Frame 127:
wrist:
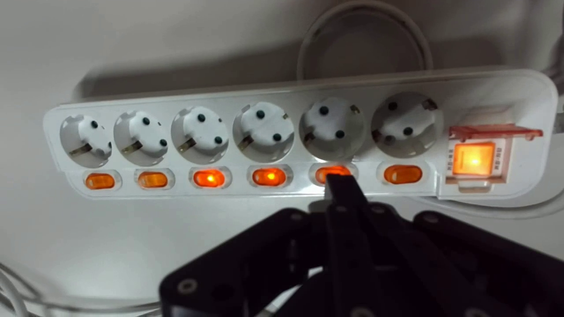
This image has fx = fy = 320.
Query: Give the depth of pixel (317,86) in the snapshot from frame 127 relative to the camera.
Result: 183 mm.
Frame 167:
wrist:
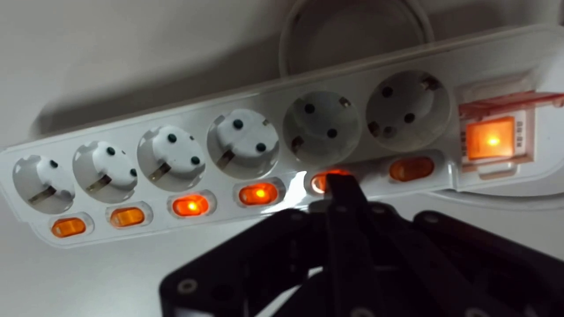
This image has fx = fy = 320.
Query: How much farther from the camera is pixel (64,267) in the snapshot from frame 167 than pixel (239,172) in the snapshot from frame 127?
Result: 48 mm.
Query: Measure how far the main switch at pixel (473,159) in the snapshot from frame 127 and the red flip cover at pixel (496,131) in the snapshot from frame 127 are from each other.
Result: 19 mm.
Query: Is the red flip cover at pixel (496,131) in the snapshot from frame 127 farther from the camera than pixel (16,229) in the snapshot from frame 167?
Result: No.
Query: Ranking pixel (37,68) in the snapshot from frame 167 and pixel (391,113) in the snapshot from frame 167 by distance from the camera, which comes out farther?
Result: Pixel (37,68) in the snapshot from frame 167.
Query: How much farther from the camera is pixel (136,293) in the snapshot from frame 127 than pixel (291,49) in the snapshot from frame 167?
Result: 123 mm.
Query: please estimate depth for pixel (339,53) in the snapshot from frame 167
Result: 200 mm.
